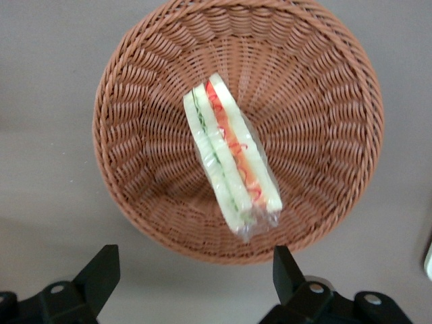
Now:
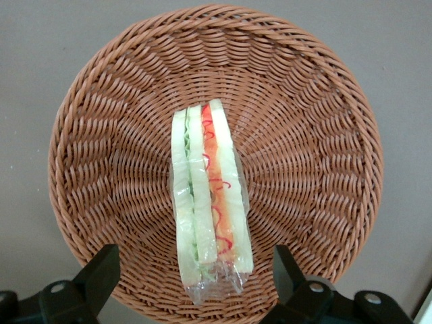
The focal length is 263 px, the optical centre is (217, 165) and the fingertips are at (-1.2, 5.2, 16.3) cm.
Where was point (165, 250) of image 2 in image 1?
[212, 210]
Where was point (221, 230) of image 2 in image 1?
[249, 184]
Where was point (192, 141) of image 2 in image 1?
[205, 118]
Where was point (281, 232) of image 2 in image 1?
[304, 169]
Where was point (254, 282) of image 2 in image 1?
[291, 216]
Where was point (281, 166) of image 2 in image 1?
[288, 113]
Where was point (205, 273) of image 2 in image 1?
[246, 218]
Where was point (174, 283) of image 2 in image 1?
[227, 234]
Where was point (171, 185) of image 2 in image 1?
[199, 157]
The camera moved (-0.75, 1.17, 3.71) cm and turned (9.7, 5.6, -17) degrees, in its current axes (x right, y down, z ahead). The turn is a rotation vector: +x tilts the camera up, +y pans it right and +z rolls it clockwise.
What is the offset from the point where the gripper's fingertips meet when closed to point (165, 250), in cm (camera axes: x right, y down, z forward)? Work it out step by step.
Match in image 1: (212, 210)
Lens distortion: small
With the camera's turn undone = (212, 210) rotated by (-9.7, -5.6, 17) degrees = (165, 250)
Disparity in x = 165 - 165 = 0 px, too small to triangulate
Depth ≈ 28.6 cm
Right of the camera = (x - centre x) * depth / focal length = (165 - 217) * 28.6 / 263 = -5.7 cm
Down from the camera = (y - centre y) * depth / focal length = (250 - 165) * 28.6 / 263 = 9.2 cm
From the fingertips = (right, down, depth) - fingertips = (-5.7, 9.2, 28.6) - (-1.2, 5.2, 16.3) = (-4.5, 4.0, 12.3) cm
Between the fingers? no
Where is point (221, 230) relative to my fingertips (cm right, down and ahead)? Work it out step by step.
Match in image 1: (249, 184)
Lens distortion: small, but the shift is too small to rely on once the turn is undone
Depth ≈ 17.2 cm
Right of the camera = (x - centre x) * depth / focal length = (221 - 217) * 17.2 / 263 = 0.3 cm
Down from the camera = (y - centre y) * depth / focal length = (230 - 165) * 17.2 / 263 = 4.3 cm
From the fingertips = (right, down, depth) - fingertips = (0.3, 4.3, 17.2) - (-1.2, 5.2, 16.3) = (1.5, -0.9, 0.9) cm
Between the fingers? maybe
